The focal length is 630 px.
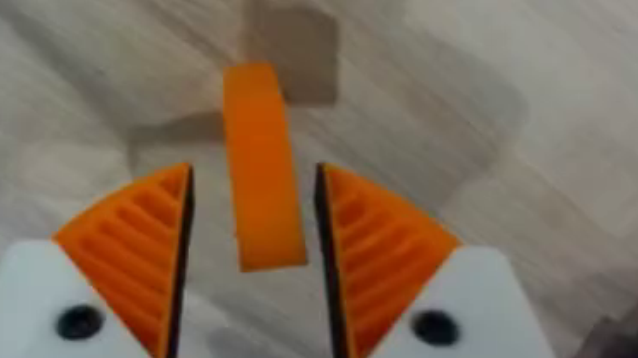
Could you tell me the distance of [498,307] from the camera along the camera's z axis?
0.481ft

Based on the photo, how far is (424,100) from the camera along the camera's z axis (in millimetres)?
263

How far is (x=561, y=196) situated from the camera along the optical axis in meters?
0.291

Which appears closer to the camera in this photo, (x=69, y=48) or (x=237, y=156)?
(x=237, y=156)

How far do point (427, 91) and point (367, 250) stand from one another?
113mm

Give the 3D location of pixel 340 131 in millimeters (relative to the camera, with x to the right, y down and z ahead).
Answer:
(8, -20, 262)

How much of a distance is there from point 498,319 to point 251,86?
0.118 m

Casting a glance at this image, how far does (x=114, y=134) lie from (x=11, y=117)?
0.041 metres

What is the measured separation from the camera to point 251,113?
0.209 metres

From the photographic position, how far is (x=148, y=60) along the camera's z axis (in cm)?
23.9

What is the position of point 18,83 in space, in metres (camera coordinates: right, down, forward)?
(-0.118, -0.038, 0.234)

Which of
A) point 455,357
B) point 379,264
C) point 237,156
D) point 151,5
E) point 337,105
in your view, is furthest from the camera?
point 337,105

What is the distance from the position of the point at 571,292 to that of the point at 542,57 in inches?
4.59

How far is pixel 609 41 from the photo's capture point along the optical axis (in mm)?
266

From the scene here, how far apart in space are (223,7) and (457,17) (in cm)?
9.1

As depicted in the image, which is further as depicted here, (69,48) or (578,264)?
(578,264)

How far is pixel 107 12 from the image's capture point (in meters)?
0.229

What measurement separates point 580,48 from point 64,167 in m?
0.215

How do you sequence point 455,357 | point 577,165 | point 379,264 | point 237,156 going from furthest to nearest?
point 577,165
point 237,156
point 379,264
point 455,357

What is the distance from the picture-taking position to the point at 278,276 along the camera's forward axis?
0.937ft

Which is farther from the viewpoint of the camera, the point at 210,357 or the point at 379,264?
the point at 210,357

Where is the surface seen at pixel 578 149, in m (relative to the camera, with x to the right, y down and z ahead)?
(0.110, -0.013, 0.283)

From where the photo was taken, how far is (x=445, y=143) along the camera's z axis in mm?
272
